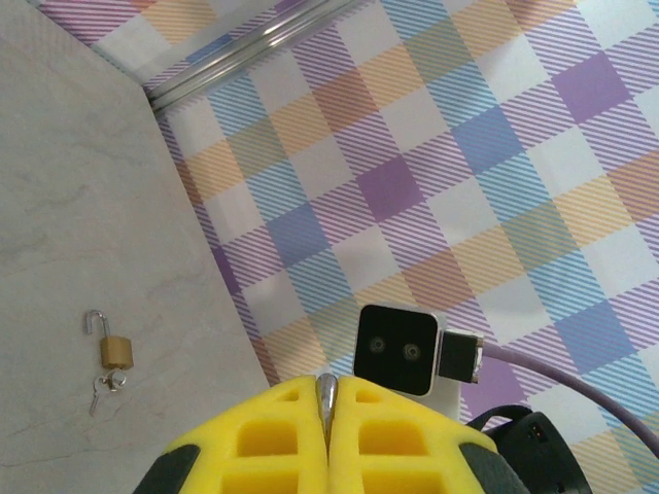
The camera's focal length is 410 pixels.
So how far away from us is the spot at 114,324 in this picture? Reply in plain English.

The spot at 114,324 sits about 0.35 m away.

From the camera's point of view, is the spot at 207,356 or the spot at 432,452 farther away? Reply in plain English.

The spot at 207,356 is farther.

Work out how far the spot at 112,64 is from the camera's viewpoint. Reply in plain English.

0.63 m, roughly.

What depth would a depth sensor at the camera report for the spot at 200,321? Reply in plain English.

Estimated at 0.49 m.

